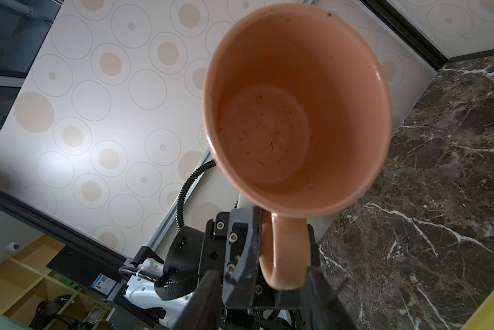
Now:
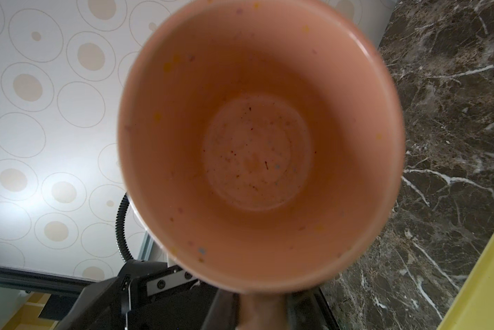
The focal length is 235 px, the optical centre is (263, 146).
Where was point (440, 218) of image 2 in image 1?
[446, 270]
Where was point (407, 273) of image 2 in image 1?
[406, 314]
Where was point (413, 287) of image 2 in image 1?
[410, 327]
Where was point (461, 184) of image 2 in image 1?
[470, 244]
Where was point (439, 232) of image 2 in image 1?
[443, 282]
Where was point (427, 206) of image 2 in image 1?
[435, 257]
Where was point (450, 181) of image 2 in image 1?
[460, 239]
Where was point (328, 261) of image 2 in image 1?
moved
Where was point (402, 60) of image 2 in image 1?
[433, 125]
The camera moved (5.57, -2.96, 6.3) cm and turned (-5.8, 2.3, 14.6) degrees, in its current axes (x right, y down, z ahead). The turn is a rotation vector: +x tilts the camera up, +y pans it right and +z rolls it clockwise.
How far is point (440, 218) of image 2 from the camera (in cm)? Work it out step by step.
In image 1: (446, 270)
Lens distortion: small, but non-square pixels can throw off triangulation
Estimated depth ≈ 34.7 cm
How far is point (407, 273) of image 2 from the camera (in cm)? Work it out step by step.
In image 1: (406, 314)
Lens distortion: small, but non-square pixels can throw off triangulation
Estimated depth ≈ 37.0 cm
